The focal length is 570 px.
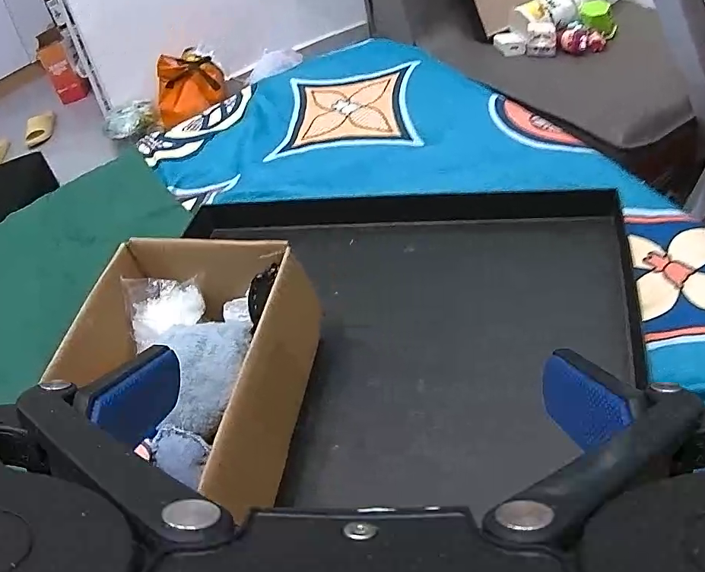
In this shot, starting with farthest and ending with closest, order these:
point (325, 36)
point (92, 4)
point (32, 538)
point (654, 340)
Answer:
1. point (325, 36)
2. point (92, 4)
3. point (654, 340)
4. point (32, 538)

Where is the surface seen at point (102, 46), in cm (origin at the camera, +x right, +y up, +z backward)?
(-72.1, 66.2, -140.0)

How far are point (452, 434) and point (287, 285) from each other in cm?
15.1

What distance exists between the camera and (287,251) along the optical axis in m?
0.39

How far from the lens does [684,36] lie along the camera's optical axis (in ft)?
1.44

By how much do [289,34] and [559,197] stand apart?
1.44 m

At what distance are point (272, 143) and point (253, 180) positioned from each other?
68mm

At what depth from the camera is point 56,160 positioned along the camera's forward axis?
1671mm

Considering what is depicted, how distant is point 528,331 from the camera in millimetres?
415

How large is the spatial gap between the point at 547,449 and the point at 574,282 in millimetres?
145

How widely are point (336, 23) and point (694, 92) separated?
1.42m

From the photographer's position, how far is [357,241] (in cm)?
51.7

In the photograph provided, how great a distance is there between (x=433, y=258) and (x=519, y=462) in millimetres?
197

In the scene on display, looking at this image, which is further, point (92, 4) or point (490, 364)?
point (92, 4)

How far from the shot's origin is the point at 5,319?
55.4 cm

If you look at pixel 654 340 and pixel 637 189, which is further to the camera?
pixel 637 189

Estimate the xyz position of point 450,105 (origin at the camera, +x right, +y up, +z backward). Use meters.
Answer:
(0.116, 0.212, -0.638)

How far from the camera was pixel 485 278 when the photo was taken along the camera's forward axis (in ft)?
1.49

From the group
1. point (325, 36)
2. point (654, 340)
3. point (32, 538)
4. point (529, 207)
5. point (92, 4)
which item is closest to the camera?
point (32, 538)

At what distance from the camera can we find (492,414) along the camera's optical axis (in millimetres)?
379

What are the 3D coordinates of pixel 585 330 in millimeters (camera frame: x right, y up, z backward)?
(175, -37, -402)

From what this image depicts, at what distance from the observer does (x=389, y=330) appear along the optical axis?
44.6cm

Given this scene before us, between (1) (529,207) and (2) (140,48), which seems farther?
(2) (140,48)
